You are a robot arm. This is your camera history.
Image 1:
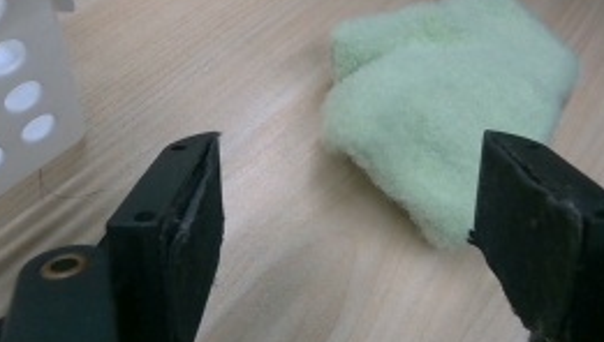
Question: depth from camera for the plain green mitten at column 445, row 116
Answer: around 15.5 cm

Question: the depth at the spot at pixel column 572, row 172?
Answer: around 8.1 cm

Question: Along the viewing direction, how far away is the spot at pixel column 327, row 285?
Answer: around 15.2 cm

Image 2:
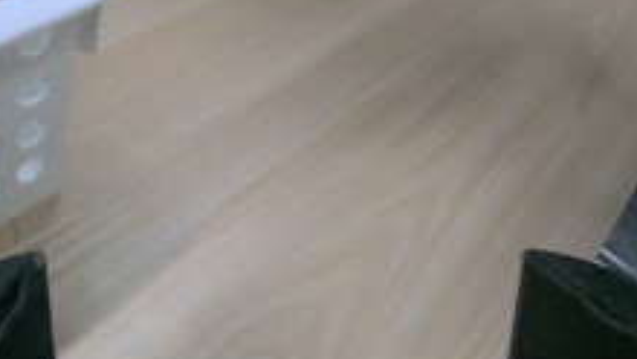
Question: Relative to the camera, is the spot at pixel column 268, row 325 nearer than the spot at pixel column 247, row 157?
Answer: yes

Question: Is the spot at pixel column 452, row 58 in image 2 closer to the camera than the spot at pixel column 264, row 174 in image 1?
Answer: no

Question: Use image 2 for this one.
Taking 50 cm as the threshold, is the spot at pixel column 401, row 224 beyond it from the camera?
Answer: no

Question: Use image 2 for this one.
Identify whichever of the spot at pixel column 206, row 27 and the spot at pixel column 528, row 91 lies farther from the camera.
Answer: the spot at pixel column 528, row 91

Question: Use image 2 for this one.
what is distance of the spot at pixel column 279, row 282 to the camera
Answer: around 19.7 cm

